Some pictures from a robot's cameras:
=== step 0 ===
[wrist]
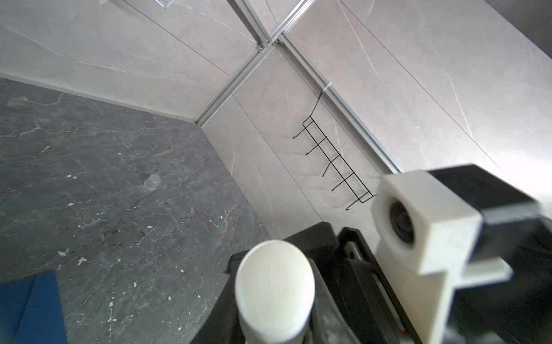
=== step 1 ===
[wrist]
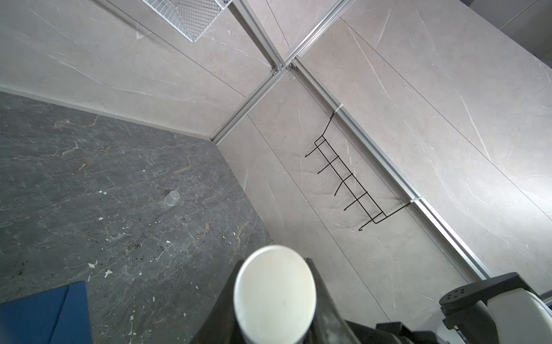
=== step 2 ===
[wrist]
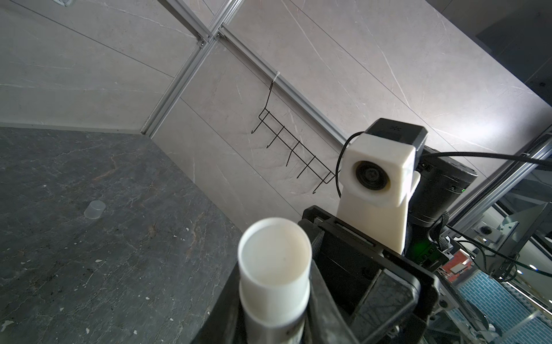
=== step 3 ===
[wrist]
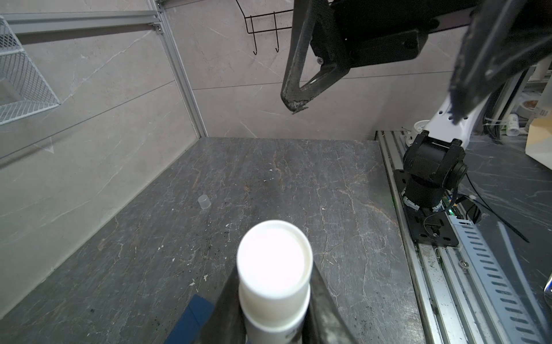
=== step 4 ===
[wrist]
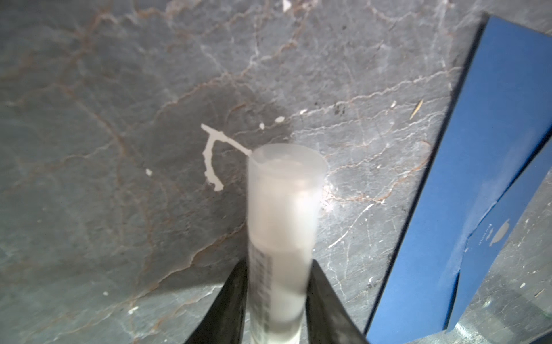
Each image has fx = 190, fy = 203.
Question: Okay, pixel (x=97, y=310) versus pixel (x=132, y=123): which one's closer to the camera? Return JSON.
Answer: {"estimate": "pixel (x=132, y=123)"}

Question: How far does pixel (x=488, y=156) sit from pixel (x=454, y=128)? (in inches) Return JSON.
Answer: {"estimate_in": 1.5}

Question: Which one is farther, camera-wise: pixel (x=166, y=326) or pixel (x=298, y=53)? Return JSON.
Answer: {"estimate": "pixel (x=166, y=326)"}

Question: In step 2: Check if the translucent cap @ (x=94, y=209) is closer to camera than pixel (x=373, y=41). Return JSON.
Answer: {"estimate": true}

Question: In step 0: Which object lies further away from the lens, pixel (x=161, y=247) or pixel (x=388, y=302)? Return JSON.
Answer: {"estimate": "pixel (x=161, y=247)"}

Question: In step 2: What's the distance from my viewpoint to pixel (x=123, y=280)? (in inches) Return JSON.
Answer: {"estimate_in": 13.4}

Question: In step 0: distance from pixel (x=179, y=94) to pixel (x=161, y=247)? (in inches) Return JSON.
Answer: {"estimate_in": 19.7}

